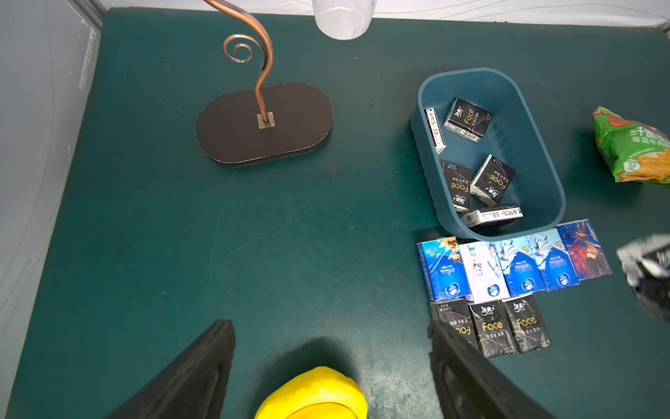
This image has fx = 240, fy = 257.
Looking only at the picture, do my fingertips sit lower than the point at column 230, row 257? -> yes
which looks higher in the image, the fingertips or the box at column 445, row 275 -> the box at column 445, row 275
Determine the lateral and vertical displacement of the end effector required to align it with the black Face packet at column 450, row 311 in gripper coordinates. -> right 0.157m; down 0.171m
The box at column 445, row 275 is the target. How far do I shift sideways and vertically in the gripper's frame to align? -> right 0.153m; down 0.136m
